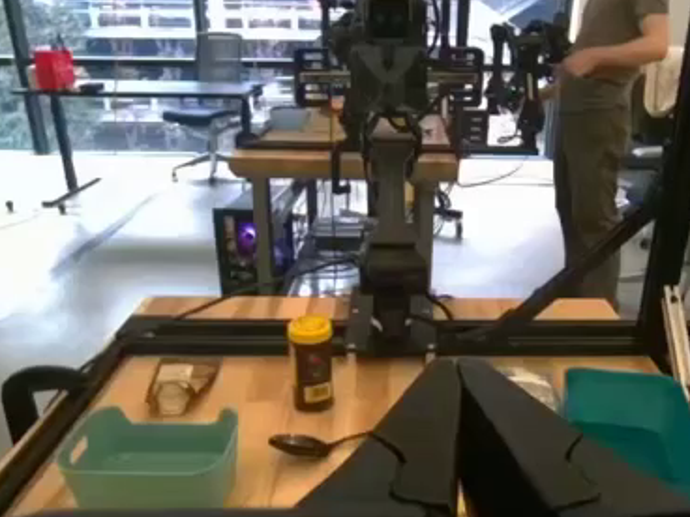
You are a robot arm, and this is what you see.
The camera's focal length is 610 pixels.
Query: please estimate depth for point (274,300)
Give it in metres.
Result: Around 0.996 m
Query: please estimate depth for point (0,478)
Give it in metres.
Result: Around 0.612 m
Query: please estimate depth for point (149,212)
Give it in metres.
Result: Around 4.188 m
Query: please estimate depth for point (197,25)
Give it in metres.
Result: Around 4.329 m
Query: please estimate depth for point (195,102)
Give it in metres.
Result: Around 4.356 m
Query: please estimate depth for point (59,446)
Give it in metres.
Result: Around 0.674 m
